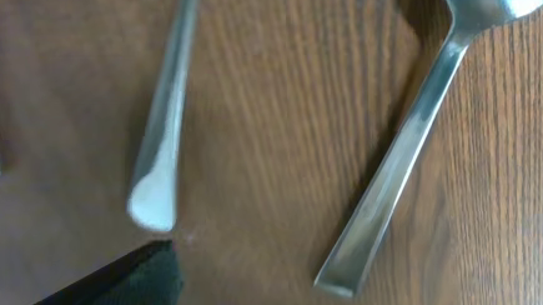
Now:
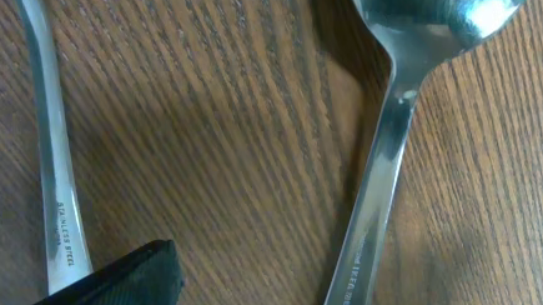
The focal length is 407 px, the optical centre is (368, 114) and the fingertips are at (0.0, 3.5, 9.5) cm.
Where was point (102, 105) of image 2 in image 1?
[218, 18]
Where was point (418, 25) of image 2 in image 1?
out of view
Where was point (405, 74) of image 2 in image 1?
[460, 29]
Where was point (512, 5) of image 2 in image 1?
out of view
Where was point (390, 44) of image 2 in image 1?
[454, 5]
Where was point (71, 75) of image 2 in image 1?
out of view
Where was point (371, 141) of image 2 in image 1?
[417, 88]
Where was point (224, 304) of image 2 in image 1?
[267, 205]
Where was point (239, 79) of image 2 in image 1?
[328, 18]
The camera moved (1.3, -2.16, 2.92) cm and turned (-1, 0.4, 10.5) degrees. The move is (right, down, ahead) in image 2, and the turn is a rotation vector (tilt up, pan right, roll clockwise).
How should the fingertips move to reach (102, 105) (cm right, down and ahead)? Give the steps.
Match in image 1: (218, 18)
Lens distortion: small
Corrected for the turn = (218, 18) rotated by (1, -0.4, -10.5) degrees = (198, 40)
Disparity in x = 198 - 102 = 96 px
Pixels from centre = 198 - 368 = -170 px
Depth = (focal length * move right - pixels from centre * move ahead) / disparity = (407 * 1.3 - (-170) * 2.92) / 96 = (529.1 - (-496.4)) / 96 = 1025.5 / 96 = 10.7 cm
Right of the camera = (x - centre x) * depth / focal length = (102 - 368) * 10.7 / 407 = -7.0 cm
Down from the camera = (y - centre y) * depth / focal length = (105 - 114) * 10.7 / 407 = -0.2 cm
Offset = (right, down, depth) - fingertips = (-7.0, -0.2, 10.7) - (0.0, 3.5, 9.5) = (-7.0, -3.7, 1.2) cm
If I closed now, would that point be between the fingertips? no
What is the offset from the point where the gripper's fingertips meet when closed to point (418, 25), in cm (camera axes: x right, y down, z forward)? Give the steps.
Match in image 1: out of view, so can't triangulate
Depth by eye ~ 8.2 cm
Right of the camera = (x - centre x) * depth / focal length = (418 - 368) * 8.2 / 407 = 1.0 cm
Down from the camera = (y - centre y) * depth / focal length = (25 - 114) * 8.2 / 407 = -1.8 cm
Offset = (right, down, depth) - fingertips = (1.0, -1.8, 8.2) - (0.0, 3.5, 9.5) = (1.0, -5.3, -1.3) cm
If I closed now, would that point be between the fingertips? no
